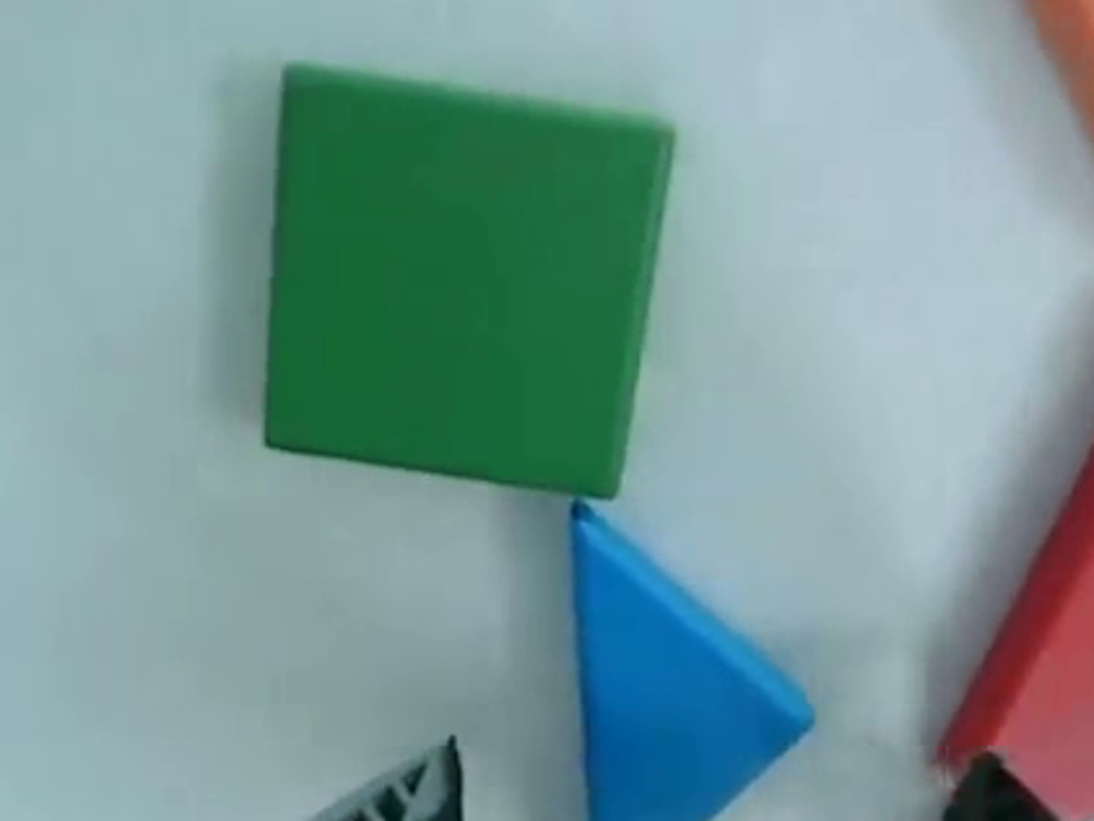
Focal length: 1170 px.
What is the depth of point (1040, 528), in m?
0.12
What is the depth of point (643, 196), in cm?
10.5
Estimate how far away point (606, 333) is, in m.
0.11
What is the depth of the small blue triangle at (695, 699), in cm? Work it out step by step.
Real size ≈ 2.4 cm
Endpoints: (581, 708), (804, 692)
Size in the image = sqrt((804 - 581)^2 + (708 - 692)^2) = 224 px
Distance from the camera = focal length * real size / size in the image = 1170 * 2.4 / 224 = 12.5 cm
